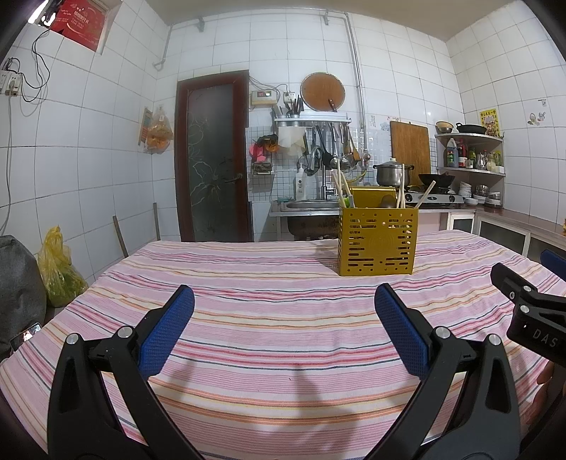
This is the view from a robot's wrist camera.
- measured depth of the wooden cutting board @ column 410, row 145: 161.7 cm
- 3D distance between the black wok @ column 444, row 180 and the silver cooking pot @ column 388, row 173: 49.9 cm
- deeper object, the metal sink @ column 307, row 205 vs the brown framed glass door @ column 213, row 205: the brown framed glass door
